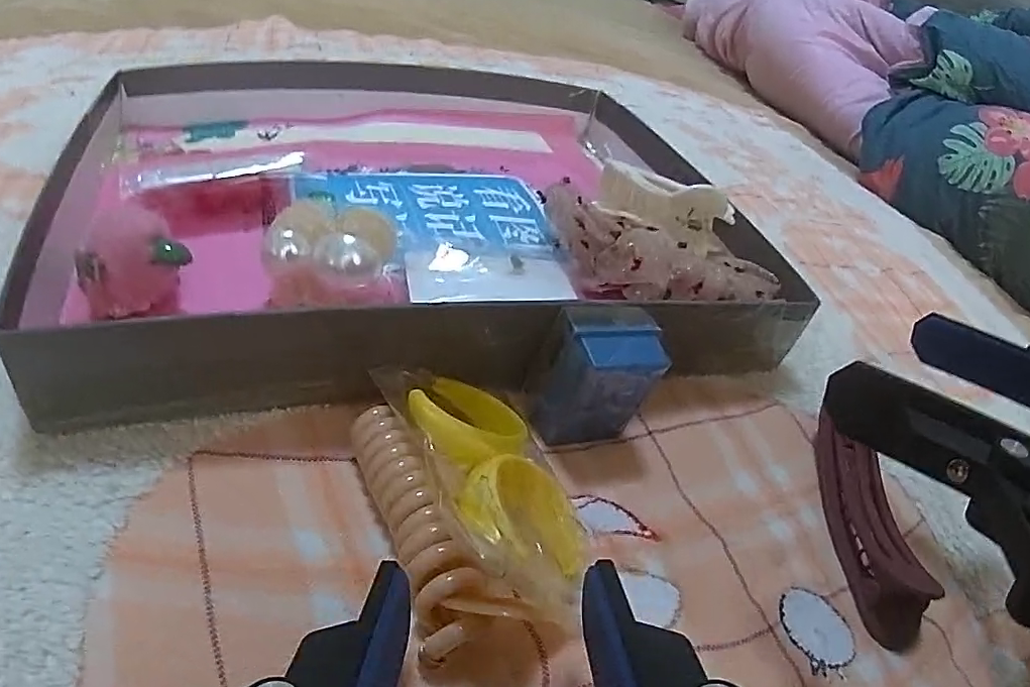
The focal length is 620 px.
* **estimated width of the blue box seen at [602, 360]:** 3.5 cm
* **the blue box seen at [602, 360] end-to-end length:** 5.0 cm
